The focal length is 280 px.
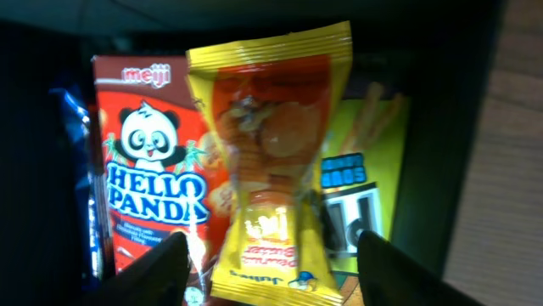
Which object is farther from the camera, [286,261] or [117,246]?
[117,246]

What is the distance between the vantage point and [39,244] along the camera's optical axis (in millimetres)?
151

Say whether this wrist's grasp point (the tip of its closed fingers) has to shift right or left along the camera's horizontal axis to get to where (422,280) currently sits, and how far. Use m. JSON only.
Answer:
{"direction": "right", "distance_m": 0.034}

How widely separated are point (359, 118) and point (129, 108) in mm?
106

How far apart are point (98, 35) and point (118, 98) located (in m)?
0.054

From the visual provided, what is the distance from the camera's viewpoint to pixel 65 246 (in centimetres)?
16.7

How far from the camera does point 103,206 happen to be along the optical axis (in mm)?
165

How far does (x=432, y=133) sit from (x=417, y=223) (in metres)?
0.037

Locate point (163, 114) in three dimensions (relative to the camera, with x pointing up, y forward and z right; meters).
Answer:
(0.017, 0.125, -0.048)

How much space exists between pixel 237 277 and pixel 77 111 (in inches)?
4.81

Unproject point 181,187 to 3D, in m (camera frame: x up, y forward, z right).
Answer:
(-0.017, 0.131, -0.041)

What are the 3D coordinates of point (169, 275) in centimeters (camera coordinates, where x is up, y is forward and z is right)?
(-3.5, 7.8, -2.9)

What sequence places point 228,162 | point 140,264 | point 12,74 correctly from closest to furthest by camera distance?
point 140,264, point 228,162, point 12,74

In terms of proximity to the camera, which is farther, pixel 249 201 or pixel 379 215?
pixel 379 215

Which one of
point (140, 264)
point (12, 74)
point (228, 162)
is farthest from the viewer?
point (12, 74)

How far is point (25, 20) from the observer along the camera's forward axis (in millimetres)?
129

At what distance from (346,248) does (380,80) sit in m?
0.082

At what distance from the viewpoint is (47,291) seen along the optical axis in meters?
0.156

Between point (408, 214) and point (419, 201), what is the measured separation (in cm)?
1.1

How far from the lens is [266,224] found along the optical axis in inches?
4.35

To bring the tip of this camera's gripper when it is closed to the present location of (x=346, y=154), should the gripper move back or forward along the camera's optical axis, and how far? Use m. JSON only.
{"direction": "forward", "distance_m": 0.030}

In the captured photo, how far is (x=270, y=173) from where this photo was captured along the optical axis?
4.10 inches

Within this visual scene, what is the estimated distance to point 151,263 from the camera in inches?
2.74

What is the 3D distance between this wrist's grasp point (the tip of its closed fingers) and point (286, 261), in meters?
0.019

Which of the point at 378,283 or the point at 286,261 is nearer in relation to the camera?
the point at 378,283

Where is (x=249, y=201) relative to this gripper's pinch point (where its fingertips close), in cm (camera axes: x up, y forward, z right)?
(1.5, 1.4, -0.7)

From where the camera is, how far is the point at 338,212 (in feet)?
0.436
